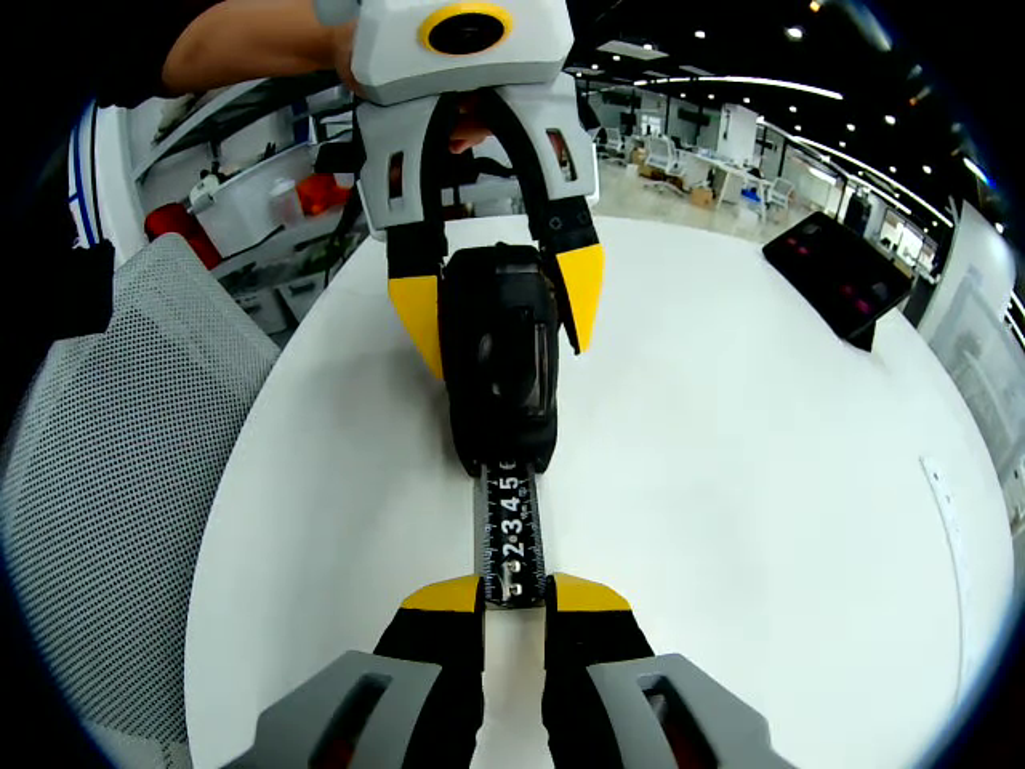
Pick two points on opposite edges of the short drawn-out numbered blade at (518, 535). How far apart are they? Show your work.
True size ≈ 2.2 cm
Endpoints: (484, 535), (540, 535)
Size in pixels = 540 − 484 = 56 px
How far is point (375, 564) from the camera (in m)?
0.131
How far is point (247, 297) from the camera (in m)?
1.193
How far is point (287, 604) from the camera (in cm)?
11.2
